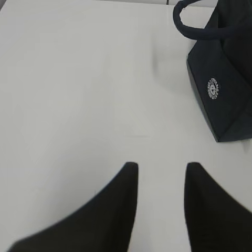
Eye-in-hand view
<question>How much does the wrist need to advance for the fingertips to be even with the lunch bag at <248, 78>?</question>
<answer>223 mm</answer>
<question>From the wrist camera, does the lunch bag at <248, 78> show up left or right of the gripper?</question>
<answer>Right</answer>
